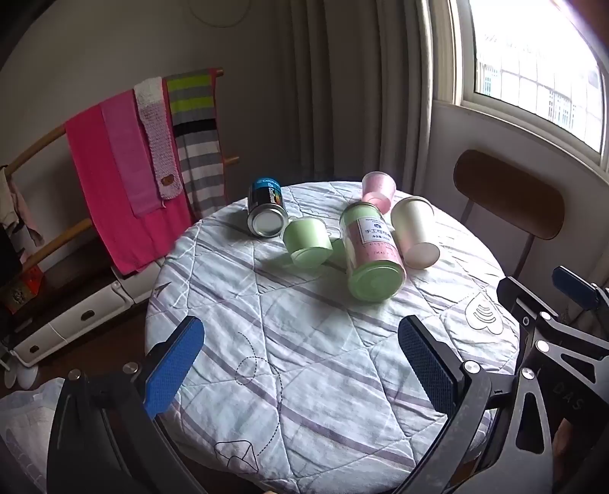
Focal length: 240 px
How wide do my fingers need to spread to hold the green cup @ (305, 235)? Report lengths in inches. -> approx. 2.2 inches
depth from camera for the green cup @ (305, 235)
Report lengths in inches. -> approx. 11.4 inches
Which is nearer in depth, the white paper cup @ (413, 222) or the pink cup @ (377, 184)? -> the white paper cup
